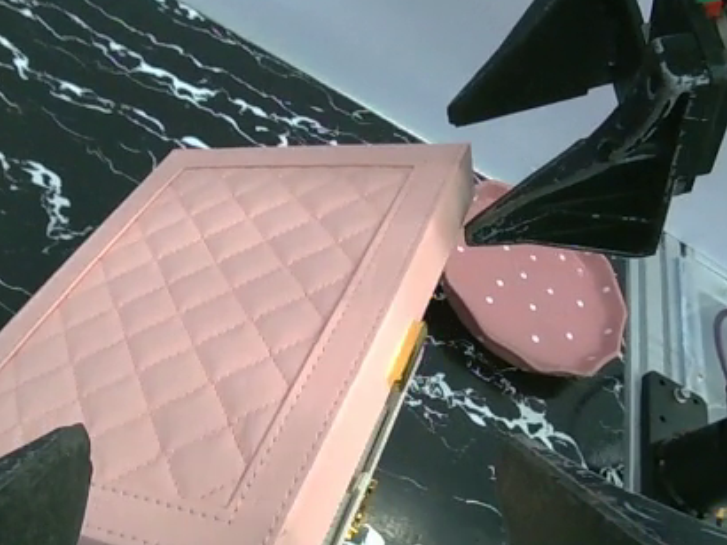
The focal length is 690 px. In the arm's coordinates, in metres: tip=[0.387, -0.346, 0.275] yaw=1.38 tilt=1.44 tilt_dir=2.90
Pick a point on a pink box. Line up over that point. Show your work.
Pink box: at (227, 334)
Where the gripper would land: (212, 540)
Error right in the picture ≈ 0.005 m
Error up in the picture ≈ 0.088 m
Picture right, in the arm's axes = (cos(yaw), sin(yaw)) = (cos(1.38), sin(1.38)) = (0.190, 0.982)
Picture up, in the arm's axes = (-sin(yaw), cos(yaw)) = (-0.982, 0.190)
Move = error right · picture right + error up · picture up = 0.005 · (0.190, 0.982) + 0.088 · (-0.982, 0.190) = (-0.085, 0.022) m
Goal = tip + move = (0.387, -0.346) + (-0.085, 0.022) = (0.302, -0.324) m
Distance to move = √((-0.085)² + 0.022²) = 0.088 m
Already lined up (within 0.02 m)? 0.088 ≥ 0.02, so no
